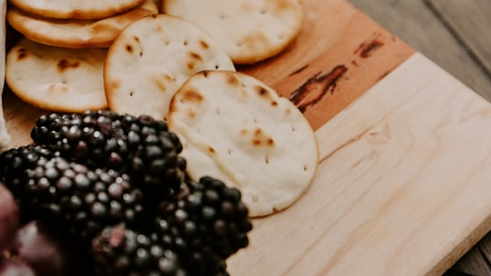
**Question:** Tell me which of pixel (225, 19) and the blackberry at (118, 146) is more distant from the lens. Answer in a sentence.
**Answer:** As for pixel (225, 19) and the blackberry at (118, 146), the farther away is pixel (225, 19).

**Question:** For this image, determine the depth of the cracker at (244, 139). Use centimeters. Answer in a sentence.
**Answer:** Relative to the camera, the cracker at (244, 139) sits at a depth of 35.1 cm.

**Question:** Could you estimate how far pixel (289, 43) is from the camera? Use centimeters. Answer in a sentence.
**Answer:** The camera sees pixel (289, 43) at a depth of 38.2 cm.

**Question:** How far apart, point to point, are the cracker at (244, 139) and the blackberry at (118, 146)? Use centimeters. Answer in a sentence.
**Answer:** From the cracker at (244, 139) to the blackberry at (118, 146) it is 4.5 cm.

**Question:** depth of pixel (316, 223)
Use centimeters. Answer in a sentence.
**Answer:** Looking through the camera, pixel (316, 223) is about 34.6 cm away.

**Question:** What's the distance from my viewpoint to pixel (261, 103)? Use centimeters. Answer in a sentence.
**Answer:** The distance from the camera to pixel (261, 103) is 35.9 cm.

